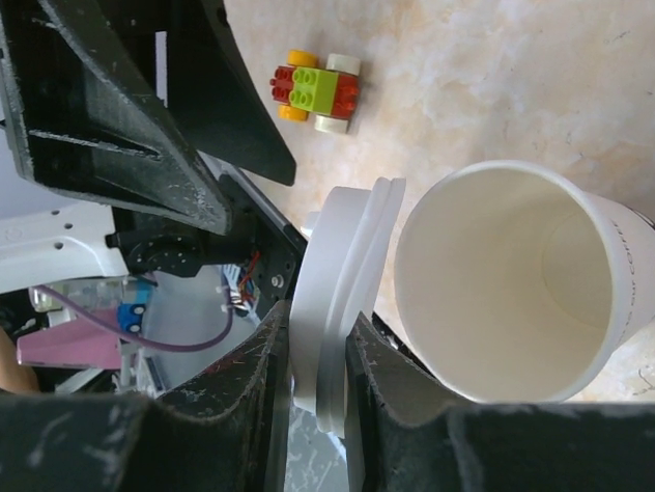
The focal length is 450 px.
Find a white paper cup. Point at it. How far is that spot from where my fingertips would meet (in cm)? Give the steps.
Where the fingertips would meet: pixel (317, 308), depth: about 14.9 cm
White paper cup: pixel (535, 278), depth: about 24.6 cm
Ahead = object depth - fingertip depth = 24.6 - 14.9 = 9.7 cm
Right of the fingertips: about 11.7 cm
Down from the fingertips: about -0.2 cm
Distance = sqrt(ahead^2 + right^2 + down^2) = sqrt(9.7^2 + 11.7^2 + (-0.2)^2) = 15.2 cm
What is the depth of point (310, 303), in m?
0.12
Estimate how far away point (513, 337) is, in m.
0.20
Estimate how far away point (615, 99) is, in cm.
22.3
